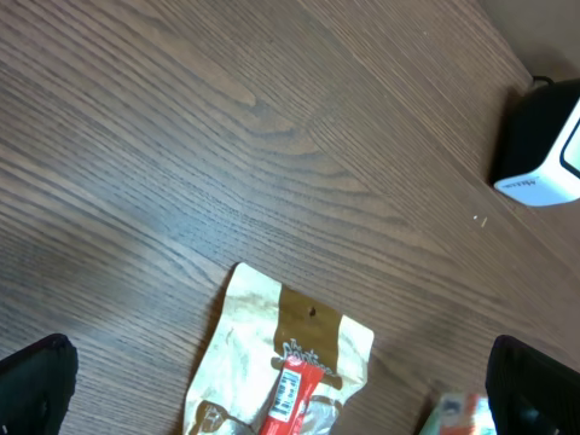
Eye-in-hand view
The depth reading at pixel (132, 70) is 24.8 cm.
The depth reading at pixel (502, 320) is 45.9 cm.
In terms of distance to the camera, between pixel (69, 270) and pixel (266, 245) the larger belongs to pixel (266, 245).
